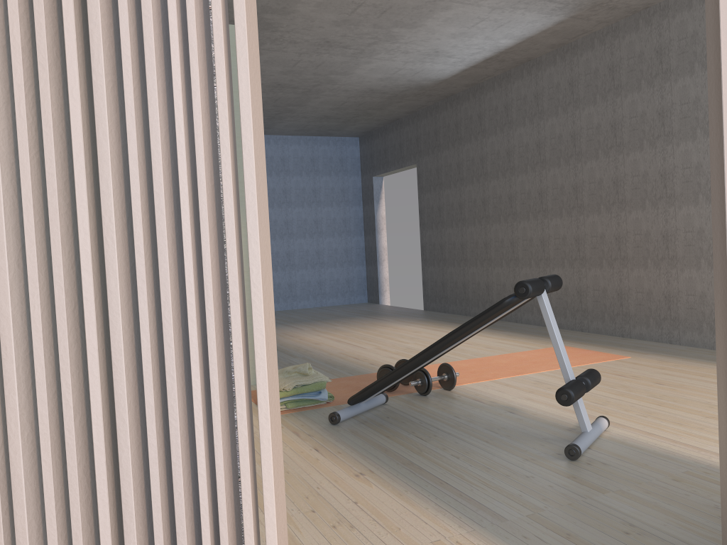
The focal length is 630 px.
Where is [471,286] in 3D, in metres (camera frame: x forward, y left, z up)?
(7.76, -1.33, -0.17)

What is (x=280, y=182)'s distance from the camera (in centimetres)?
994

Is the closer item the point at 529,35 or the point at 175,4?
the point at 175,4

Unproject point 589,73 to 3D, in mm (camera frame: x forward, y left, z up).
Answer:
(5786, -2078, 1830)

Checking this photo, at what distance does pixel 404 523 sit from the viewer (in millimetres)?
2103

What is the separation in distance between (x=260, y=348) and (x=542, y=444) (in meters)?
2.30

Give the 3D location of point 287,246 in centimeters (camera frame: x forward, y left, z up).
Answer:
(1001, 120, 41)

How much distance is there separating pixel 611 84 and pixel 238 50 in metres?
5.46

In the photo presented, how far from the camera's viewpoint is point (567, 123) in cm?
608

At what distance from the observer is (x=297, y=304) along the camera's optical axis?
33.1 feet

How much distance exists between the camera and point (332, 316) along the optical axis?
344 inches

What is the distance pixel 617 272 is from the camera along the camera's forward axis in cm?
564

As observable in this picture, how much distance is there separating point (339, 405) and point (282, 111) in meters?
5.47

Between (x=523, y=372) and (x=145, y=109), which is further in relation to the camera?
(x=523, y=372)

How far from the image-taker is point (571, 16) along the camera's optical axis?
17.3 ft

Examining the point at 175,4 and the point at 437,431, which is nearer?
the point at 175,4

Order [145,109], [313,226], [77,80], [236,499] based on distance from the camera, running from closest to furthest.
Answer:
[77,80] → [145,109] → [236,499] → [313,226]

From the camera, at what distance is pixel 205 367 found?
84 centimetres

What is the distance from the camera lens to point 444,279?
8314mm

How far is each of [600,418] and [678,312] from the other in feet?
8.48

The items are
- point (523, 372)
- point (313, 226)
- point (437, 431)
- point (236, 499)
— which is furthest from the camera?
point (313, 226)

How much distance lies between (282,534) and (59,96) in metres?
0.64

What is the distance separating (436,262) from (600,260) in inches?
116
